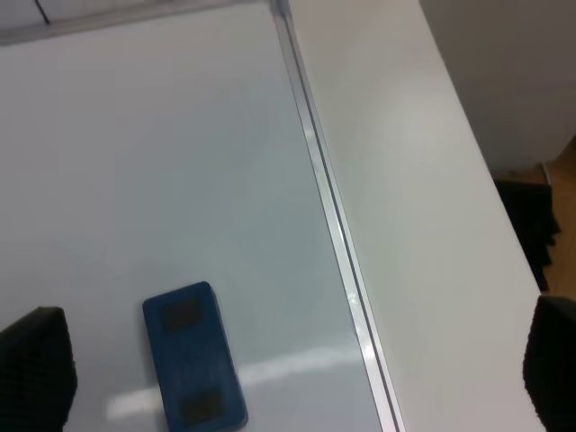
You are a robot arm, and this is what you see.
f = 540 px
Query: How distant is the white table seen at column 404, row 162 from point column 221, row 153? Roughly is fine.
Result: Roughly 17 centimetres in a straight line.
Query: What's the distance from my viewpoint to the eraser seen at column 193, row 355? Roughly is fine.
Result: 41 centimetres.
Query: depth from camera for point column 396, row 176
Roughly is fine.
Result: Point column 396, row 176 sits about 50 centimetres away.
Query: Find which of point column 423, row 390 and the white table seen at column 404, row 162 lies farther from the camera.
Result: The white table seen at column 404, row 162 is the farther one.
